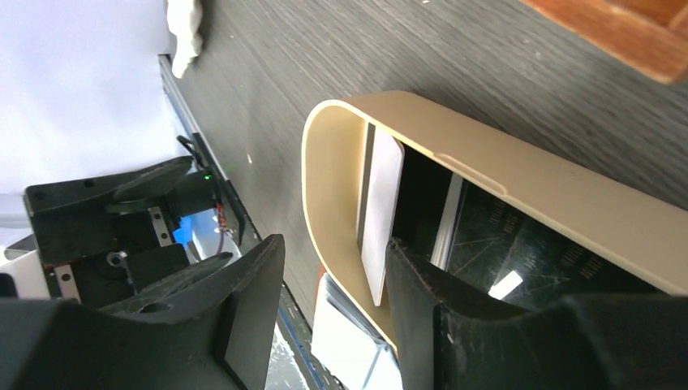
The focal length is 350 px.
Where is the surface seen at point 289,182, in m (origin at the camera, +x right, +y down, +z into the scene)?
(-0.046, -0.015, 0.321)

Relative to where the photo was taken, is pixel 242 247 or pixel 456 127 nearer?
pixel 456 127

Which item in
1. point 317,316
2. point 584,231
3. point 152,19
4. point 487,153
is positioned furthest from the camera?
point 152,19

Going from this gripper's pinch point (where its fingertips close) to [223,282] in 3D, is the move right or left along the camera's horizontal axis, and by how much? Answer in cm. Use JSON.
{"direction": "left", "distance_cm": 2.7}

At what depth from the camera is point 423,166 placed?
5.46 inches

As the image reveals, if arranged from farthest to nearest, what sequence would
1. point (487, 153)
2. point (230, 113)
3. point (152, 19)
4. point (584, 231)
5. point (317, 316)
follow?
point (152, 19), point (230, 113), point (317, 316), point (487, 153), point (584, 231)

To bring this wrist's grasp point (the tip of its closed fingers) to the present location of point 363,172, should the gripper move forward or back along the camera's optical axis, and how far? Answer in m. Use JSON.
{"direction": "forward", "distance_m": 0.021}

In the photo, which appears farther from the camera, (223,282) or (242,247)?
(242,247)

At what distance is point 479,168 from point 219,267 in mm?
212

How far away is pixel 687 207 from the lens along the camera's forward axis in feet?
0.310

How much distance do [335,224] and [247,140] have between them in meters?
0.227

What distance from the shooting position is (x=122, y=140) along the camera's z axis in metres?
0.756

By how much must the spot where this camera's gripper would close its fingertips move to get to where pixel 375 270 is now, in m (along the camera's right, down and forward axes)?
(0.020, 0.017, 0.024)

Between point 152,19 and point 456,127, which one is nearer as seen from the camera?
point 456,127

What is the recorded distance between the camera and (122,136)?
748mm

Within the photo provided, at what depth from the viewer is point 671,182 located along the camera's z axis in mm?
95

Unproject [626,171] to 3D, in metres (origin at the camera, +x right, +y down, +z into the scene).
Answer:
(0.085, -0.008, 0.103)

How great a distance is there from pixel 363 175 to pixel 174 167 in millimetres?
181

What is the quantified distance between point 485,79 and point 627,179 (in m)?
0.057

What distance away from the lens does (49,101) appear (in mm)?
616

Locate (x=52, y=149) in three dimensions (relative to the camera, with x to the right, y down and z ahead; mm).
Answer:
(-565, -97, 682)

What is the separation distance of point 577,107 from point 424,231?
0.071 meters

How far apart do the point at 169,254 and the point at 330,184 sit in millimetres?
206

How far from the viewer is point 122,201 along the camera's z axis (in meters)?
0.292

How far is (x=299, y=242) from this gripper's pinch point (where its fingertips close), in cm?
19.7

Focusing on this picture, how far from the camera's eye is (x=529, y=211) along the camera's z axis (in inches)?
3.42

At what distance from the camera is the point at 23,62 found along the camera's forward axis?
55.6 centimetres
